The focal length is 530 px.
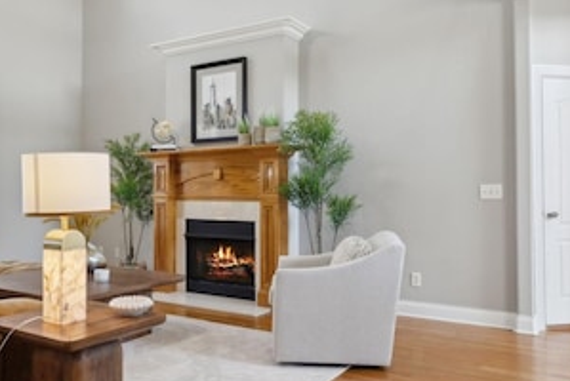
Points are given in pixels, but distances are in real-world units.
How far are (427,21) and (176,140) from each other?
2.81 metres

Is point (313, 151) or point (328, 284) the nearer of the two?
point (328, 284)

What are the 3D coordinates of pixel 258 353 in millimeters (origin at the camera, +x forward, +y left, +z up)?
(3649, 202, -1129)

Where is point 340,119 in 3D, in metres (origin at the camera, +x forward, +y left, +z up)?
(5.36, -0.51, 0.70)

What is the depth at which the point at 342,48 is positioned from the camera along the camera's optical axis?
5.38 m

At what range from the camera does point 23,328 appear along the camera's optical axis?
6.60 feet

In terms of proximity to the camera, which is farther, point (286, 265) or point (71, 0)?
point (71, 0)

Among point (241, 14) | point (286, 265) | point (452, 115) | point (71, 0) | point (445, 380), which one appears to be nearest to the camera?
point (445, 380)

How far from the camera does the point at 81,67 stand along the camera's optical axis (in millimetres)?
7169

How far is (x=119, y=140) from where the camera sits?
6.81m

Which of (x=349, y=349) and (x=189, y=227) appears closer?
(x=349, y=349)

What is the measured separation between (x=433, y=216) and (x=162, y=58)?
12.1 feet

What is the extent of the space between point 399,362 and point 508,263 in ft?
5.37

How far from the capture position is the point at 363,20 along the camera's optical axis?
209 inches

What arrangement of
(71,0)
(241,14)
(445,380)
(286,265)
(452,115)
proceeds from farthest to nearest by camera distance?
1. (71,0)
2. (241,14)
3. (452,115)
4. (286,265)
5. (445,380)

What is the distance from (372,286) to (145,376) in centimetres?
149

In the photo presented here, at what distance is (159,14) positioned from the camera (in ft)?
21.6

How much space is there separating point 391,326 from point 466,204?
6.10 ft

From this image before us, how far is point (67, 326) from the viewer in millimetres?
2075

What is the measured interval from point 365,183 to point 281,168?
82 centimetres

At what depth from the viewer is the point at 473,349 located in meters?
3.96

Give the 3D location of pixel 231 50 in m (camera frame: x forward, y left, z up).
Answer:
(5.57, 0.59, 1.46)

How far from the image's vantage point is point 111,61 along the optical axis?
691 centimetres
